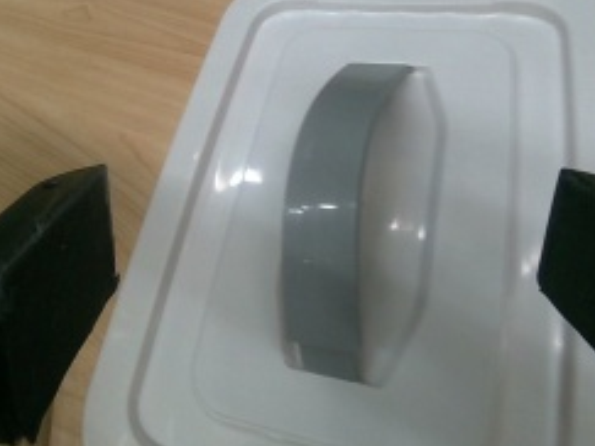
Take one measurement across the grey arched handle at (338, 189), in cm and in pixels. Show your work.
Physical span ≈ 11.1 cm
Opposite edges: (308, 371), (360, 64)
Apparent span = √((360 - 308)² + (371 - 64)²) = 311 px
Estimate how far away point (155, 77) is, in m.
0.264
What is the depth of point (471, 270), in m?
0.186
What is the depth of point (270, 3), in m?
0.254
